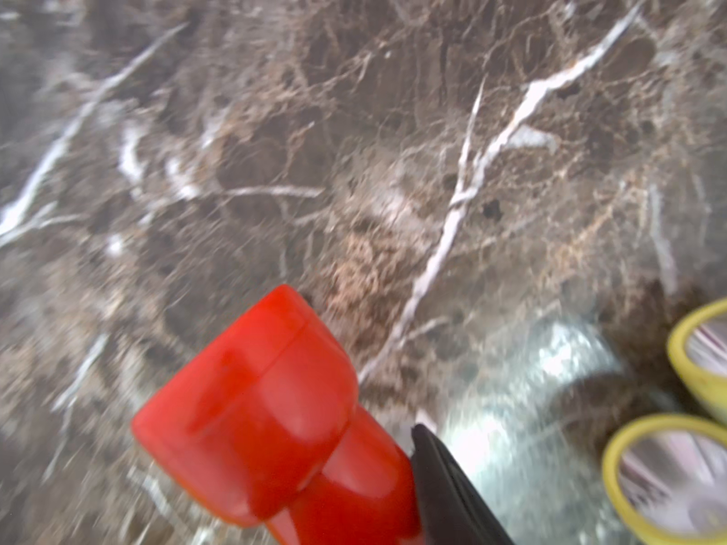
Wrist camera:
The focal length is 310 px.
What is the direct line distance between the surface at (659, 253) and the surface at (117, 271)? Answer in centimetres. 23.1 cm.
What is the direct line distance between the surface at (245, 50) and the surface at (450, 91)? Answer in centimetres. 8.8 cm.
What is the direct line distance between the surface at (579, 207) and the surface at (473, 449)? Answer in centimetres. 10.2 cm.
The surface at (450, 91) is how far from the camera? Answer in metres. 0.127 m.
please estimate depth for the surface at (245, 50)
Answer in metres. 0.127 m.
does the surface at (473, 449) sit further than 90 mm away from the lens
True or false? True.
